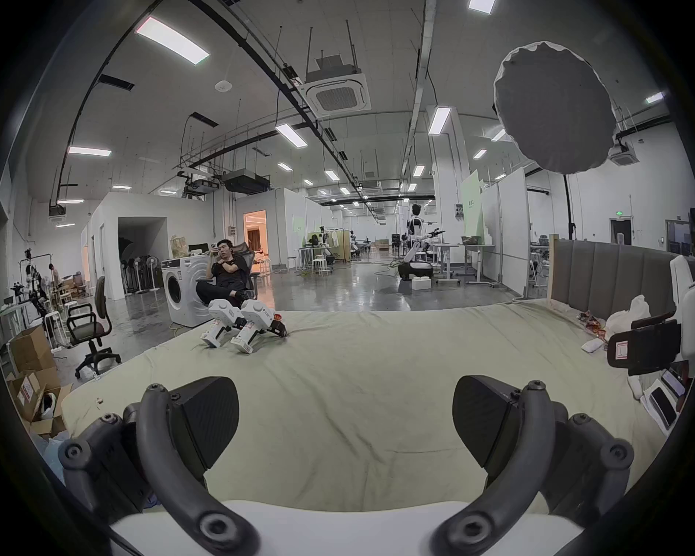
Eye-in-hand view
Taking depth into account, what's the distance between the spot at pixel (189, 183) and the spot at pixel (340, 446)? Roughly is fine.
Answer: About 8.1m, straight-line.
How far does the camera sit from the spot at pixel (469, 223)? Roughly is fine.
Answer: Looks like 3.7m.
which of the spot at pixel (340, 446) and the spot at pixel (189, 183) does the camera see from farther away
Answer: That would be the spot at pixel (189, 183).
